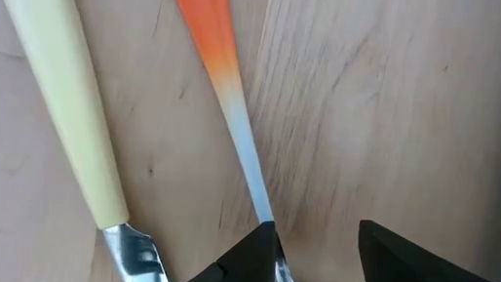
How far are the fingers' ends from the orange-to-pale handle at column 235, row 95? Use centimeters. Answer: 5.3 cm
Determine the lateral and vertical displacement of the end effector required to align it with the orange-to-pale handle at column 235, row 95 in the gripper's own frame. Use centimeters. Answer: Left by 2.6 cm and up by 4.5 cm
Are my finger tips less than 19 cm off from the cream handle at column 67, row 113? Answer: Yep
